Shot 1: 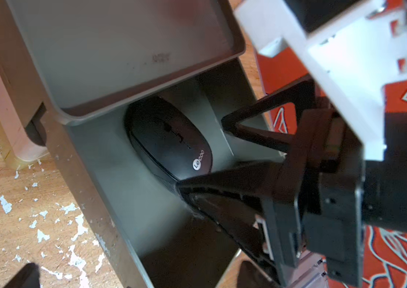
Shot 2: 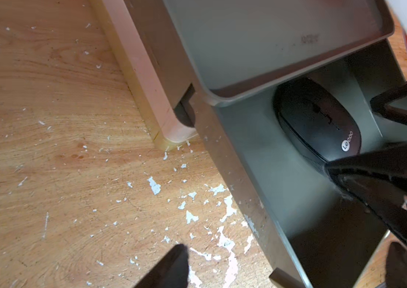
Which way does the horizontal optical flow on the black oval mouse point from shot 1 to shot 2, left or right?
right
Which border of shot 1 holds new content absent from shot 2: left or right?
right
